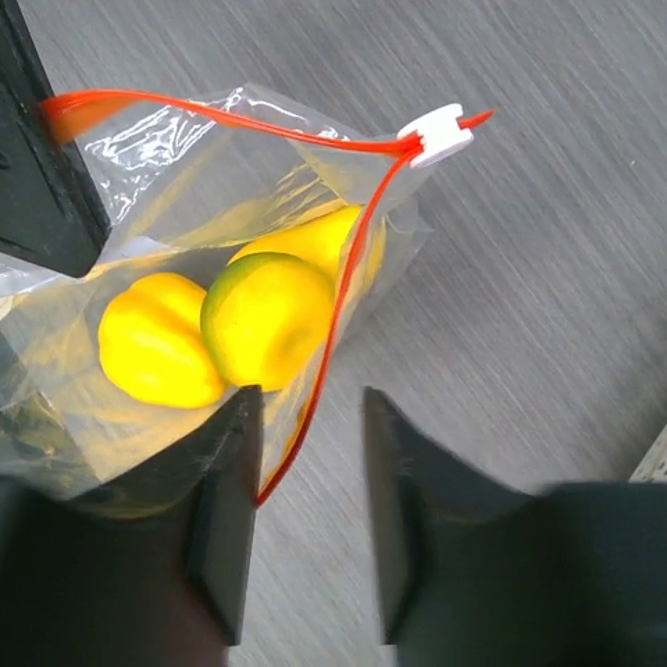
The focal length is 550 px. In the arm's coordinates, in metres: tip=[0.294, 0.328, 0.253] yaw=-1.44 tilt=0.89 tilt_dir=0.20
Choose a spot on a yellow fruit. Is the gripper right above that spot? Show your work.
Yellow fruit: at (153, 353)
Going straight down, the gripper lands at: (345, 362)
Gap right in the image ≈ -0.105 m
Gap up in the image ≈ 0.008 m
Image right, in the arm's axes = (cos(yaw), sin(yaw)) = (cos(-1.44), sin(-1.44)) = (0.130, -0.991)
Image up, in the arm's axes = (-sin(yaw), cos(yaw)) = (0.991, 0.130)
Move = gap right × image right + gap up × image up = -0.105 × (0.130, -0.991) + 0.008 × (0.991, 0.130) = (-0.006, 0.105) m
Goal = tip + move = (0.294, 0.328) + (-0.006, 0.105) = (0.288, 0.433) m
Distance to move = √((-0.006)² + 0.105²) = 0.105 m
Lined up (within 0.02 m)? 0.105 ≥ 0.02, so no
